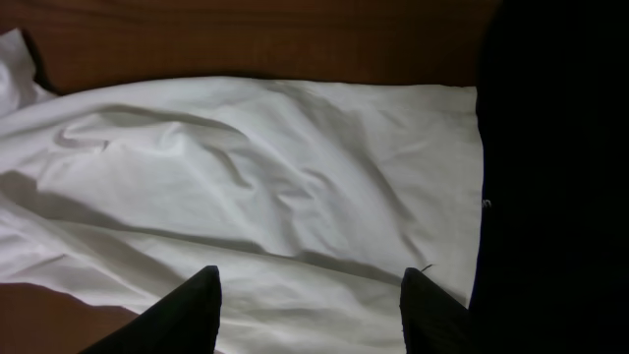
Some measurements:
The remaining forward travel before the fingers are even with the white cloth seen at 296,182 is 18cm.
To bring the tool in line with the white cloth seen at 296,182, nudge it left.
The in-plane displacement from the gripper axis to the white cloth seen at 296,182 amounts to 1cm to the left and 5cm down.
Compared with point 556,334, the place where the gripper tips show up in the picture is higher.
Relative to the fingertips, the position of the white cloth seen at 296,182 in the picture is higher.
